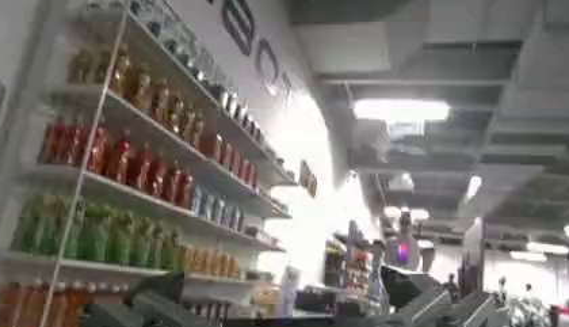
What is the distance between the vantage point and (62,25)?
5.756ft

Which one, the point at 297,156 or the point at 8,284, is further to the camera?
the point at 297,156

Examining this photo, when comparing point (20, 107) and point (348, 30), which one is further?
point (348, 30)

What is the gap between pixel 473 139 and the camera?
7.22 meters

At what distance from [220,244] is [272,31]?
83.97 inches

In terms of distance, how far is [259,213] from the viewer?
13.227ft

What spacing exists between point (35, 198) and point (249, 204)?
6.858ft

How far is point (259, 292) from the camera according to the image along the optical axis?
3.88 metres

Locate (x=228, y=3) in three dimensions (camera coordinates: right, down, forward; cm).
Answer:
(-42.4, -119.2, 335.9)

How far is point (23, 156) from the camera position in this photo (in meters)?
1.64

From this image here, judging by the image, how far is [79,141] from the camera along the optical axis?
1.66 m

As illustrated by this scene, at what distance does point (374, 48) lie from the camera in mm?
5024

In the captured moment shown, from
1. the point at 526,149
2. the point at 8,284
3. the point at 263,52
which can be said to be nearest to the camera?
the point at 8,284

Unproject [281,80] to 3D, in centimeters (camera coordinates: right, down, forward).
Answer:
(-4.0, -83.4, 457.8)

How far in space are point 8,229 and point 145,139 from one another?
0.69 metres

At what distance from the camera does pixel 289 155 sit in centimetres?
500.8

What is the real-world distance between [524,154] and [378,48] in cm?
337.8

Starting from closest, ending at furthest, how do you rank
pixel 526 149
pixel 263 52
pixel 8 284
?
pixel 8 284, pixel 263 52, pixel 526 149

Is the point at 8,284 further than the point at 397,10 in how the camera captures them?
No

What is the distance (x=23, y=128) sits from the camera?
1.64 metres

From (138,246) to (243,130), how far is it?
1143 millimetres

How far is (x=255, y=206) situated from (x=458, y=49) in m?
3.60

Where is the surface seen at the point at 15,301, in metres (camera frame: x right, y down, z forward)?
(-0.959, 0.492, 1.538)
